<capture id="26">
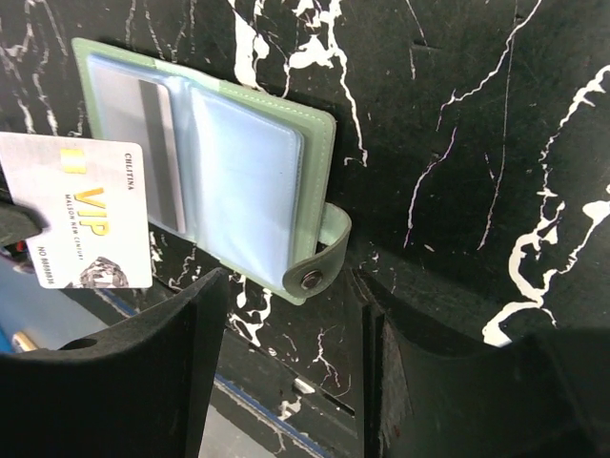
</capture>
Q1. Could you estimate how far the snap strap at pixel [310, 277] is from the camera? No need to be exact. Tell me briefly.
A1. The depth is 15 cm.

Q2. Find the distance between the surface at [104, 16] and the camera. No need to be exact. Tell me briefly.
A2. Depth: 19 cm.

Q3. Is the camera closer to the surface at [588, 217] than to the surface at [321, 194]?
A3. yes

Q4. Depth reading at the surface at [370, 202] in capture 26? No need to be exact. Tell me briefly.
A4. Roughly 16 cm.

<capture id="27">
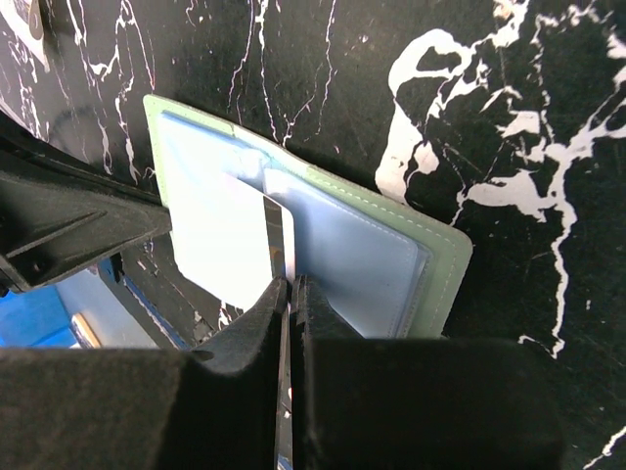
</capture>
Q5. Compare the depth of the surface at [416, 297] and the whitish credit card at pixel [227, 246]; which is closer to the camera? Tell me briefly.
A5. Looks like the surface at [416, 297].

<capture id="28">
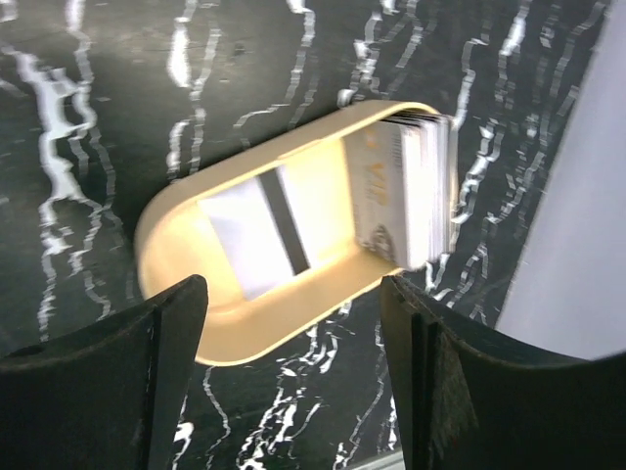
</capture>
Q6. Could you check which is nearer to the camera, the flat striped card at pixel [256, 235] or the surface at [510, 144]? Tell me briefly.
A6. The flat striped card at pixel [256, 235] is nearer the lens.

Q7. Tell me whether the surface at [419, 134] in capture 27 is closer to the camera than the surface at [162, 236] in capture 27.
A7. yes

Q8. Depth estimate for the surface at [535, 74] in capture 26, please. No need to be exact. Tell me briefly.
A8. 11 cm or so.

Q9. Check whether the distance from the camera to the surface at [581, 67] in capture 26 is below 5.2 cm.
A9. no

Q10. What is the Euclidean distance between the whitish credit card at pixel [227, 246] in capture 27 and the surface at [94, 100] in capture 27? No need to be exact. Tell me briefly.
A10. Somewhere around 14 cm.

